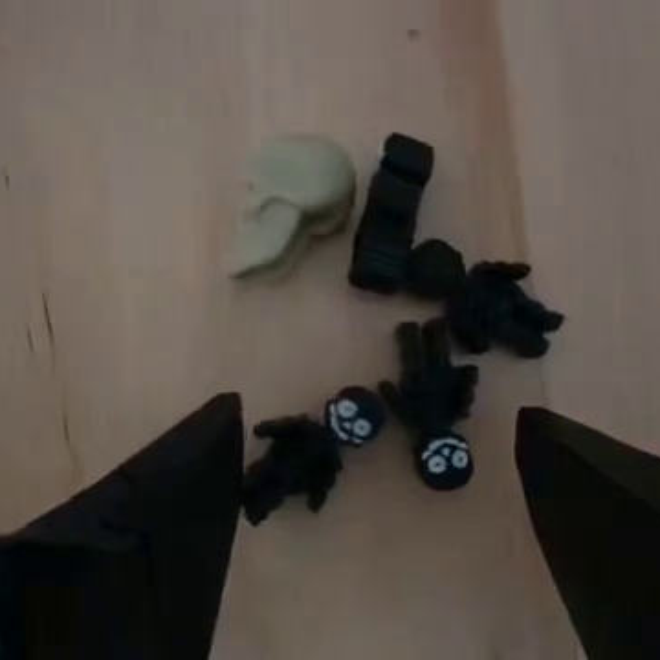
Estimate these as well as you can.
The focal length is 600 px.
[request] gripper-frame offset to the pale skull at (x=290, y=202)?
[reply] The hand-frame displacement from the fingertips to the pale skull at (x=290, y=202) is 2.3 centimeters to the left, 3.9 centimeters up and 2.6 centimeters forward.
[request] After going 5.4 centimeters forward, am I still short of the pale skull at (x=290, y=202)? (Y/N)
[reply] N
